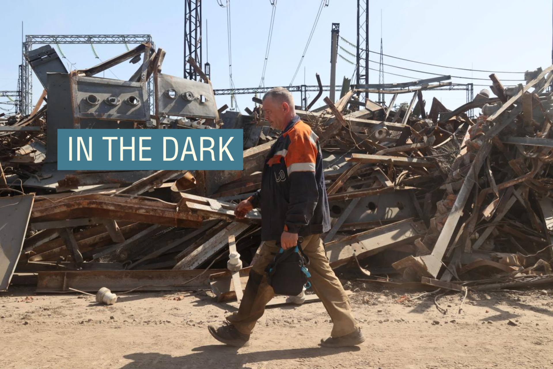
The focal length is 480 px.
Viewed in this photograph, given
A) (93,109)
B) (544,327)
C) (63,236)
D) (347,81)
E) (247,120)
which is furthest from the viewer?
(347,81)

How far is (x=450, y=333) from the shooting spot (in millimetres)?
3820

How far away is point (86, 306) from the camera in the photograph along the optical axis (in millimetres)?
4887

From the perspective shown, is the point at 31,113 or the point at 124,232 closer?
the point at 124,232

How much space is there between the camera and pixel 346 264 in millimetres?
5840

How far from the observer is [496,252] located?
5684 mm

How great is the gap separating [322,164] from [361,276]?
2.85 meters

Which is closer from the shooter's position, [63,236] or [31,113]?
[63,236]

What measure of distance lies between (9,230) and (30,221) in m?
0.41

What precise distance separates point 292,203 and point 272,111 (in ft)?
2.37

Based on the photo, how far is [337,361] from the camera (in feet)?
10.7

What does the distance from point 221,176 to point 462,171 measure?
132 inches

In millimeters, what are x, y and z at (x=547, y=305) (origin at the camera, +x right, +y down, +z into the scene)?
(2567, 1144, 4531)

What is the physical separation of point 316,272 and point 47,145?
7.06 meters

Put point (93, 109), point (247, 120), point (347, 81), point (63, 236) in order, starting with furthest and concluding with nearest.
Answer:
point (347, 81)
point (247, 120)
point (93, 109)
point (63, 236)

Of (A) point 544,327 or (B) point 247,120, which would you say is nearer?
(A) point 544,327

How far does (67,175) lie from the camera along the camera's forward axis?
22.7ft

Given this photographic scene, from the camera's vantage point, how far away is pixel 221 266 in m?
6.30

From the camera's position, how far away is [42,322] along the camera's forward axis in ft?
14.1

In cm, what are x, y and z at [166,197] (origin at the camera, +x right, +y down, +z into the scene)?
(-162, 19, 706)

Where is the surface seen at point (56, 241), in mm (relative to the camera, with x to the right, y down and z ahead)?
(-2982, 769, 6477)

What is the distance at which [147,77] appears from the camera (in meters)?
8.29

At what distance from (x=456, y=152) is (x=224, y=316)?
181 inches
